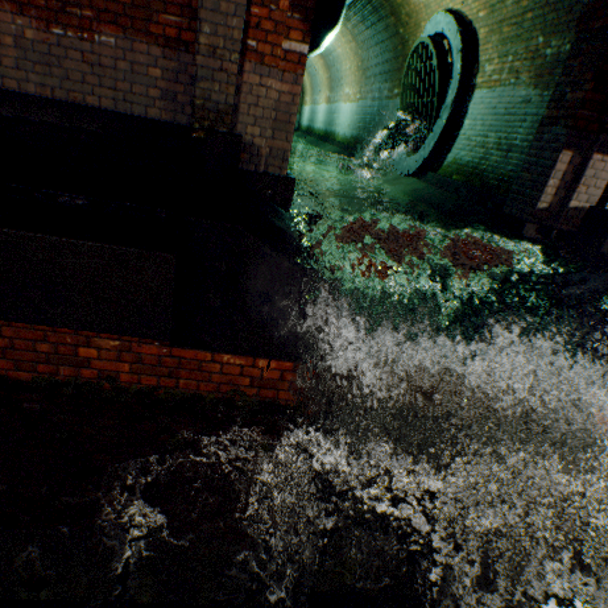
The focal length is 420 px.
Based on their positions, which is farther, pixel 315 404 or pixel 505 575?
pixel 505 575

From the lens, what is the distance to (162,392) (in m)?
3.43

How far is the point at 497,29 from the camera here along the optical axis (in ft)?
27.7

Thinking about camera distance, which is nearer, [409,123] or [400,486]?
[400,486]

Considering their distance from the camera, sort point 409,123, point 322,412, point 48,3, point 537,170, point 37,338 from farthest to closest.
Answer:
1. point 409,123
2. point 537,170
3. point 48,3
4. point 322,412
5. point 37,338

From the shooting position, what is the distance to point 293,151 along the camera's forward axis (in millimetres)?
19567

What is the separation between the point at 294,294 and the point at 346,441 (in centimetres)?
182

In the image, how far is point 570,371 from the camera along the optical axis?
3.73m

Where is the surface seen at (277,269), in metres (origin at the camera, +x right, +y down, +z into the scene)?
(-0.20, -0.23, 3.04)

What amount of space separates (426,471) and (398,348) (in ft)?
5.45

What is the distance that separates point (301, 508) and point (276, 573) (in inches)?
42.9

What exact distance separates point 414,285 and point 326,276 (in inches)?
60.4

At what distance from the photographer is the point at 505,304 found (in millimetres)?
4598

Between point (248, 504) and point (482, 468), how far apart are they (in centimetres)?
252

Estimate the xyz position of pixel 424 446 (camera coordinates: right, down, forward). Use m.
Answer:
(1.22, 1.48, 4.28)

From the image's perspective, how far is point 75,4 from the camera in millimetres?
4222

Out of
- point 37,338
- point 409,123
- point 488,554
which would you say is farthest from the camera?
point 409,123

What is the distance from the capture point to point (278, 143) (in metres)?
4.98

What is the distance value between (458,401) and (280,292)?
2.19 metres

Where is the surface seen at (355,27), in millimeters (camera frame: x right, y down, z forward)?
(1763, -9778, 16310)

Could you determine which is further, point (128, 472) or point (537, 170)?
point (537, 170)

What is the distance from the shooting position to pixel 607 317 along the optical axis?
394 cm

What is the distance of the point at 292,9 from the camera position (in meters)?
4.53
